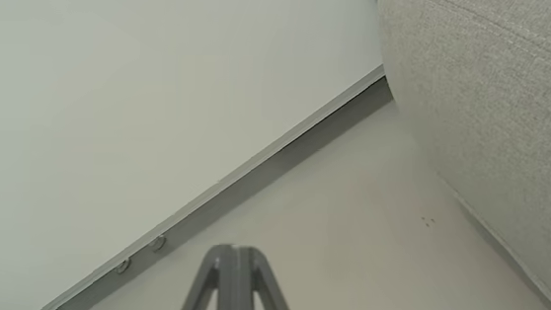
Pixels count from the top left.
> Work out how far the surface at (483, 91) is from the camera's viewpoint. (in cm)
The surface at (483, 91) is at a depth of 32.5 cm.
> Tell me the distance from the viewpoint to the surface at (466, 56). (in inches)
In camera coordinates, the surface at (466, 56) has a depth of 13.3 in.
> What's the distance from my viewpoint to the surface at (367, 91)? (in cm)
From the lens, the surface at (367, 91) is about 91.5 cm away.
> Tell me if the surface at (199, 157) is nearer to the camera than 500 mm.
no
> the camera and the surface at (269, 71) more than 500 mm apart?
yes
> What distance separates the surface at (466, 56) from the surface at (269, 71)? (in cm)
The surface at (269, 71) lies at a distance from the surface at (466, 56) of about 45.1 cm.
